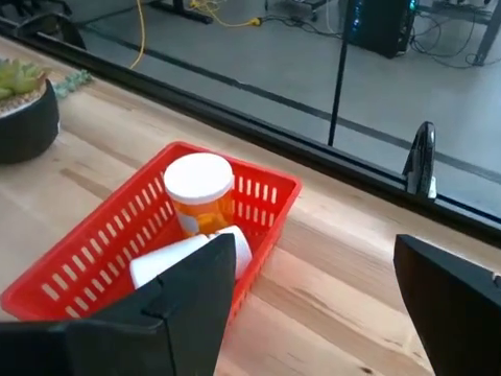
[request] How far apart sideways are the gripper tips and the white bottle, and in what direction? Tell me briefly.
[reply] For the white bottle: 9.5 cm to the left.
[request] Along the approach axis only, how far from the fingertips to the white bottle? Tell me briefly.
[reply] The white bottle is 8.0 cm ahead.
[request] Ignoring left-right and up-down, how far ahead of the fingers along the gripper's pointing direction is the red basket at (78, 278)? Tell me briefly.
[reply] Around 7.9 cm forward.
[request] To get my fingers lined up with the red basket, which way and how far do I move sideways? Tell me briefly.
[reply] That's 14.1 cm to the left.
[request] how far up or down should you move the gripper, in its own frame, to line up on the red basket? Tell me briefly.
[reply] 7.0 cm down in the tool frame.
